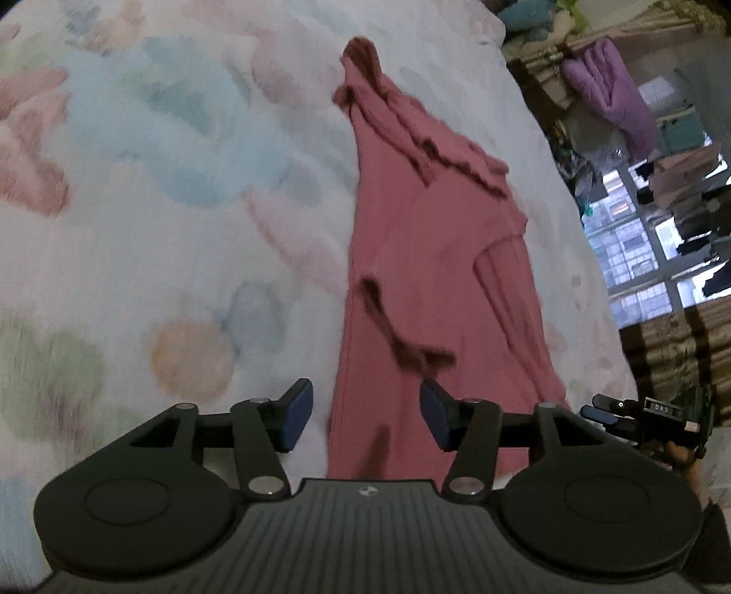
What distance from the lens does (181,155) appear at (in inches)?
5.79

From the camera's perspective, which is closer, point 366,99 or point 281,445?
point 281,445

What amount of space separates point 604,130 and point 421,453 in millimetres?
2191

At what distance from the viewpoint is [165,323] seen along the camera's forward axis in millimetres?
123

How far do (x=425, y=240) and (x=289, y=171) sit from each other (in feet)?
0.379

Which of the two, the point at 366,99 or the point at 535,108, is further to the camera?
the point at 535,108

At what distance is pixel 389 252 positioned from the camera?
226 mm

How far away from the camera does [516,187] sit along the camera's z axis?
1.815 ft

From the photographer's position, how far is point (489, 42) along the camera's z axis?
1.197 metres

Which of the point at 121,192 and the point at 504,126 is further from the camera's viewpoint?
the point at 504,126

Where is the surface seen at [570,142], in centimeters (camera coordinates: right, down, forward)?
(126.4, -101.2, 167.0)

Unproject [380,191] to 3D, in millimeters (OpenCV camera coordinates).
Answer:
(11, -83, 242)

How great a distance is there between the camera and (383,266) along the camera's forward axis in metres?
0.218

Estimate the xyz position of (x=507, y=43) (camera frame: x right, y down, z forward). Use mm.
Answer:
(907, -1685, 1580)

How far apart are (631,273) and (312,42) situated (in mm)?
3560

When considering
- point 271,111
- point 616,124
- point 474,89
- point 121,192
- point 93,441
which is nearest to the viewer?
point 93,441

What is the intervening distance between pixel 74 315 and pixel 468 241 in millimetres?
300

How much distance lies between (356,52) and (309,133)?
201 millimetres

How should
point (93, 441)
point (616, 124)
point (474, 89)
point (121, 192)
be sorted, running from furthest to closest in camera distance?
1. point (616, 124)
2. point (474, 89)
3. point (121, 192)
4. point (93, 441)

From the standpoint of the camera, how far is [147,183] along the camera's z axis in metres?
0.131

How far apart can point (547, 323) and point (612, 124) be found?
188.0cm

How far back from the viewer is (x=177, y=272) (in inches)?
5.22

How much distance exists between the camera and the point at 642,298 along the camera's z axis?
8.273ft
